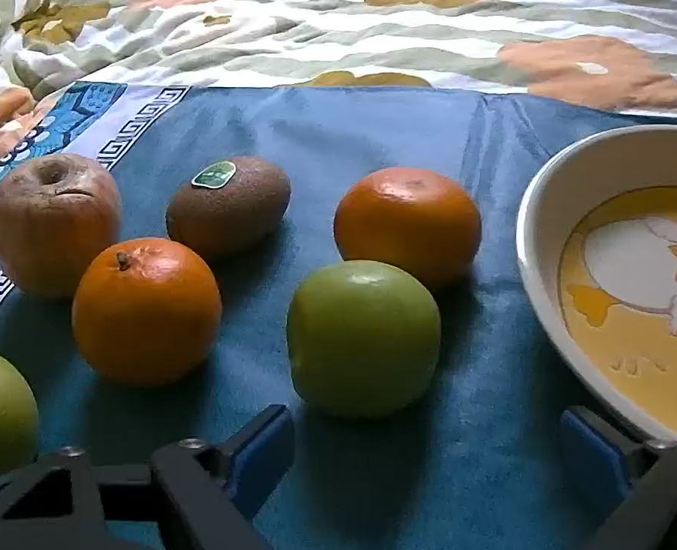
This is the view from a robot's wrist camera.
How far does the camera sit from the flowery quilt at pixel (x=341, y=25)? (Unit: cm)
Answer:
About 101 centimeters.
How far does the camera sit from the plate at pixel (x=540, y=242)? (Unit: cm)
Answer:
About 21 centimeters.
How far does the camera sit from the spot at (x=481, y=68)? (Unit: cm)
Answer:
About 79 centimeters.
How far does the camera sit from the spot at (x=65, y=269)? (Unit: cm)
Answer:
About 24 centimeters.
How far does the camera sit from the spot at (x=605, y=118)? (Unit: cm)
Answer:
About 33 centimeters.
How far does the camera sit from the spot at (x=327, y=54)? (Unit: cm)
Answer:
About 91 centimeters.
